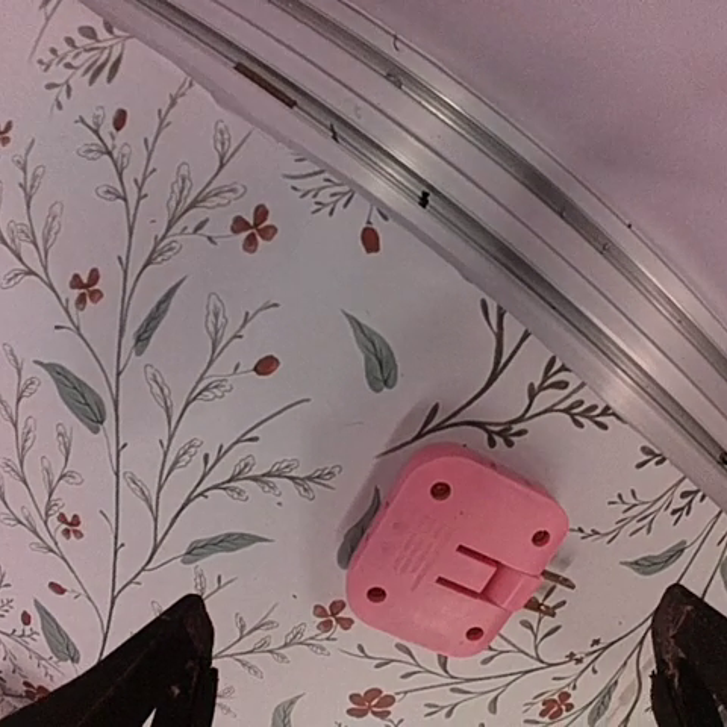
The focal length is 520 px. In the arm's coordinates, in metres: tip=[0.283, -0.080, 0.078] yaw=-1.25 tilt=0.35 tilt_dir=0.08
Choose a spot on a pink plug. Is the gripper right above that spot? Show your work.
Pink plug: pixel (459, 546)
Where the gripper would land: (415, 523)
Gap right in the image ≈ 0.014 m
Gap up in the image ≈ -0.010 m
Image right, in the arm's axes = (cos(yaw), sin(yaw)) = (cos(-1.25), sin(-1.25)) = (0.315, -0.949)
Image up, in the arm's axes = (-sin(yaw), cos(yaw)) = (0.949, 0.315)
Move = gap right × image right + gap up × image up = 0.014 × (0.315, -0.949) + (-0.010) × (0.949, 0.315) = (-0.005, -0.016) m
New position = tip + move = (0.283, -0.080) + (-0.005, -0.016) = (0.278, -0.096) m
Length of the move = √((-0.005)² + (-0.016)²) = 0.017 m
Lined up (within 0.02 m)? 0.017 < 0.02, so yes
